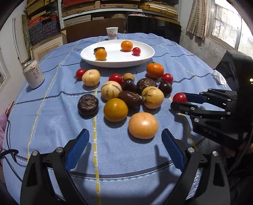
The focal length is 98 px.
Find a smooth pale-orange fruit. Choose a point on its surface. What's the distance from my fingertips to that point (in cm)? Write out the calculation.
Where the fingertips would meet: pixel (124, 129), depth ≈ 13.1 cm
Smooth pale-orange fruit: pixel (143, 125), depth ≈ 12.5 cm
Forward = object depth - fingertip depth = 12.5 - 13.1 = -0.6 cm
Right of the fingertips ≈ 2.4 cm
Down from the fingertips ≈ -0.6 cm
Total distance = √(forward² + right² + down²) = √((-0.6)² + 2.4² + (-0.6)²) = 2.5 cm
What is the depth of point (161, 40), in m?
0.52
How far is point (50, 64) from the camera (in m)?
0.31
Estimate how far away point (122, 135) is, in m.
0.14
